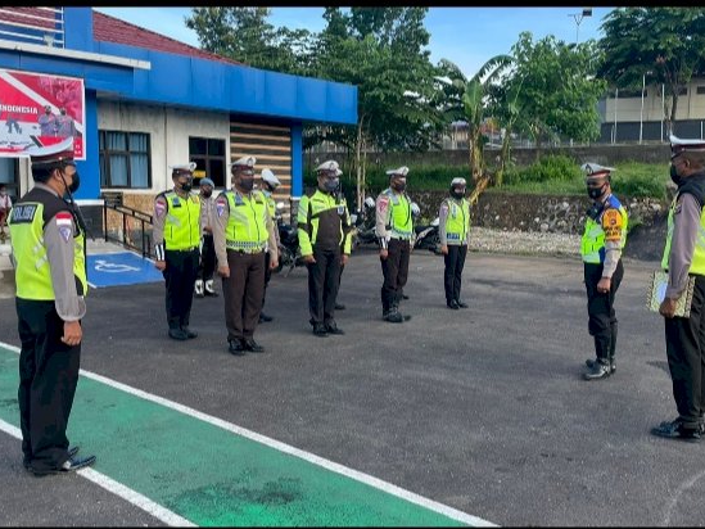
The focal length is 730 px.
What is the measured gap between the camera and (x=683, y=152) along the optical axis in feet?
16.9

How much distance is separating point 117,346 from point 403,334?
130 inches

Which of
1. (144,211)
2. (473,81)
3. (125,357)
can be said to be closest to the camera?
(125,357)

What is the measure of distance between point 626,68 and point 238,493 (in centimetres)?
3719

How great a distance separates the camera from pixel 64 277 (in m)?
4.47

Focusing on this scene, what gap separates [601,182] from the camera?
6774 millimetres

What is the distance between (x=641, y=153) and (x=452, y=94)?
28.7 feet

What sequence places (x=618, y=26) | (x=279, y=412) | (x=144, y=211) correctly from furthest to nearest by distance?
(x=618, y=26), (x=144, y=211), (x=279, y=412)

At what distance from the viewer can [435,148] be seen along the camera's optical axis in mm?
29298

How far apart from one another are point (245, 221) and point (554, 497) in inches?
187

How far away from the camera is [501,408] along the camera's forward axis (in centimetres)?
584

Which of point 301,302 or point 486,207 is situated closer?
point 301,302

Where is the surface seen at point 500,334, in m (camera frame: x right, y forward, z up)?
(1.81, 8.85, -0.86)

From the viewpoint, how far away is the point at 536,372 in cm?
700

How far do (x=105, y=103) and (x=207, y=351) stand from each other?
10960 mm

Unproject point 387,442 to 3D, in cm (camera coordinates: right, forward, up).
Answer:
(24, 506, -123)

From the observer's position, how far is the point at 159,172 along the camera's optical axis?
18.5 m

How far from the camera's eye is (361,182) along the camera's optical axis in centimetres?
2643

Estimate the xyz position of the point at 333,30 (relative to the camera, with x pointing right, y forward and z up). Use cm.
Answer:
(-109, 4199, 1344)

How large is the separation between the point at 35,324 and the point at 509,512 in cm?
302

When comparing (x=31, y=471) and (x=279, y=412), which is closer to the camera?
(x=31, y=471)

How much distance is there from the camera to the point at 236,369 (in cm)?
722

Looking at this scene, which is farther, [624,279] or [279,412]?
[624,279]
